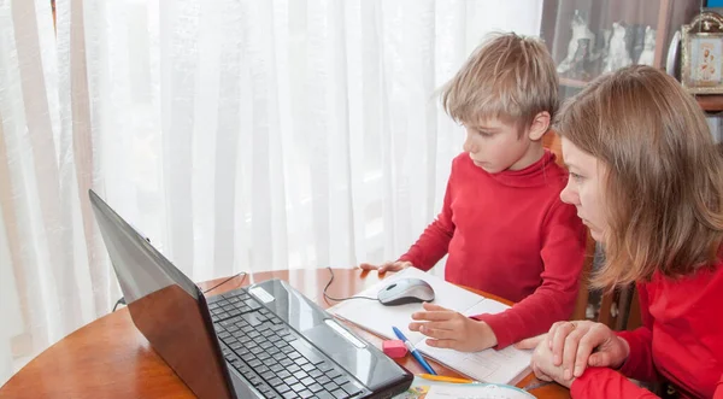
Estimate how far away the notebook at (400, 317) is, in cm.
120.7
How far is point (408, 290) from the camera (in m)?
1.27
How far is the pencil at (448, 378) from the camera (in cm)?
103.5
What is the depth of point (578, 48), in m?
2.54
